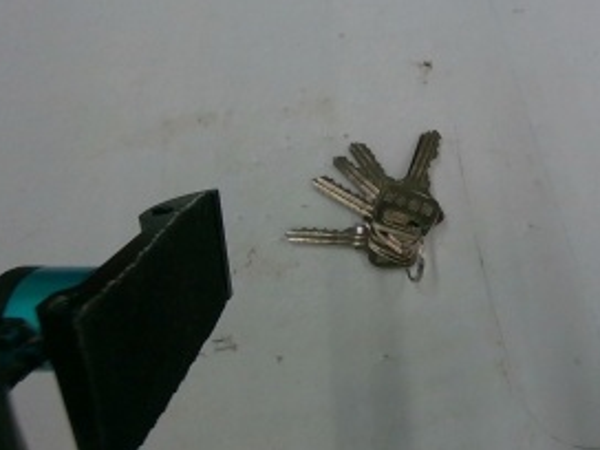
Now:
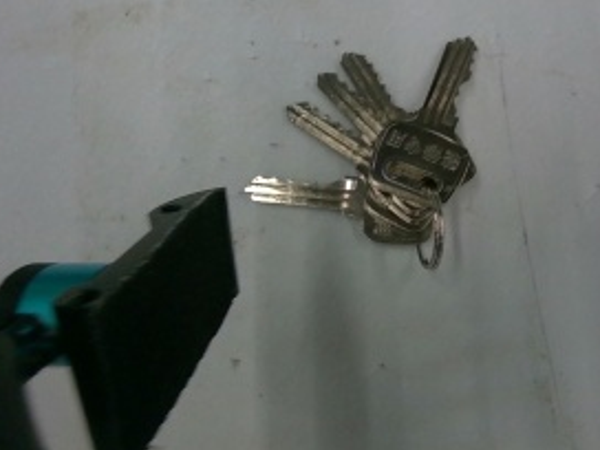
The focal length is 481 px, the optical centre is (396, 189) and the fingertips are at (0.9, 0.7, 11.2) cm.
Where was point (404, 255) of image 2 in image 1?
[398, 276]
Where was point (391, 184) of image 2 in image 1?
[387, 225]
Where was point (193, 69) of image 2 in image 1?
[246, 156]
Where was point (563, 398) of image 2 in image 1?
[515, 372]
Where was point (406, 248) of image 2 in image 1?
[399, 271]
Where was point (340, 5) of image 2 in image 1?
[347, 111]
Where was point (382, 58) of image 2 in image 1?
[377, 145]
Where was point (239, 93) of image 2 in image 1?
[279, 171]
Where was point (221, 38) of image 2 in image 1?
[265, 135]
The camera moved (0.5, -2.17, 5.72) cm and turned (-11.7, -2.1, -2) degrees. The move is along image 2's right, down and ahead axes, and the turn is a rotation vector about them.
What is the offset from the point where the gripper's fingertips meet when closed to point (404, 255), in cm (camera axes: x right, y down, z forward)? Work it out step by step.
Match in image 1: (398, 276)
Lens distortion: small
With the camera's turn undone = (398, 276) rotated by (11.7, 2.1, 2) degrees = (414, 177)
Parallax in y = 177 - 255 = -78 px
Pixels from centre = 177 - 189 = -12 px
Depth = (focal length * move down - pixels from centre * move ahead) / parallax = (481 * (-2.17) - (-12) * 5.72) / (-78) = (-1043.77 - (-68.64)) / (-78) = -975.13 / (-78) = 12.5 cm
Right of the camera = (x - centre x) * depth / focal length = (404 - 396) * 12.5 / 481 = 0.2 cm
Down from the camera = (y - centre y) * depth / focal length = (255 - 189) * 12.5 / 481 = 1.7 cm
From the fingertips = (right, down, depth) - fingertips = (0.2, 1.7, 12.5) - (0.9, 0.7, 11.2) = (-0.7, 1.0, 1.3) cm
Between the fingers? maybe
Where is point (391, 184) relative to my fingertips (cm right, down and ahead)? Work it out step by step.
Match in image 1: (387, 225)
Lens distortion: small
With the camera's turn undone = (387, 225) rotated by (11.7, 2.1, 2) degrees = (405, 126)
Parallax in y = 126 - 184 = -58 px
Pixels from centre = 126 - 189 = -63 px
Depth = (focal length * move down - pixels from centre * move ahead) / parallax = (481 * (-2.17) - (-63) * 5.72) / (-58) = (-1043.77 - (-360.36)) / (-58) = -683.41 / (-58) = 11.8 cm
Right of the camera = (x - centre x) * depth / focal length = (391 - 396) * 11.8 / 481 = -0.1 cm
Down from the camera = (y - centre y) * depth / focal length = (184 - 189) * 11.8 / 481 = -0.1 cm
From the fingertips = (right, down, depth) - fingertips = (-0.1, -0.1, 11.8) - (0.9, 0.7, 11.2) = (-1.0, -0.8, 0.6) cm
Between the fingers? maybe
